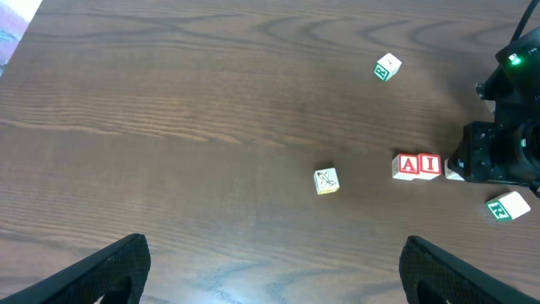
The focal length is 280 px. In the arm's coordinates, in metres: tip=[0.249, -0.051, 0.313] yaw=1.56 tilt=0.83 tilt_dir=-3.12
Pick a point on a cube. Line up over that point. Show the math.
Cube: at (509, 207)
Where the gripper would land: (279, 258)
Gap right in the picture ~ 0.315 m
Gap up in the picture ~ 0.065 m
Picture right, in the arm's axes = (cos(yaw), sin(yaw)) = (cos(1.56), sin(1.56)) = (0.011, 1.000)
Picture up, in the arm's axes = (-sin(yaw), cos(yaw)) = (-1.000, 0.011)
Move = gap right * picture right + gap up * picture up = 0.315 * (0.011, 1.000) + 0.065 * (-1.000, 0.011) = (-0.062, 0.316) m
Target = tip + move = (0.249, -0.051) + (-0.062, 0.316) = (0.187, 0.265) m
Length of the move = sqrt((-0.062)**2 + 0.316**2) = 0.322 m
Already lined up (within 0.02 m)? 0.322 >= 0.02, so no
